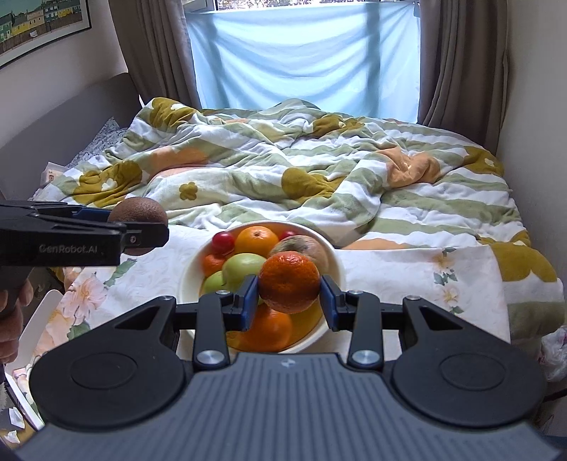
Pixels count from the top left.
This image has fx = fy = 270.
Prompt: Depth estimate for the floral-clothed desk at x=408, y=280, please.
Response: It's 30.8 centimeters away.

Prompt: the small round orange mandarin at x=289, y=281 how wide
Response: I'd put it at 3.0 centimeters.

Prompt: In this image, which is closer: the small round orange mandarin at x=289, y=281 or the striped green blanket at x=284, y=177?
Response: It looks like the small round orange mandarin is nearer.

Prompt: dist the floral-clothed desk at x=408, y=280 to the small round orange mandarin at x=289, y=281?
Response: Best guess: 24.7 centimeters.

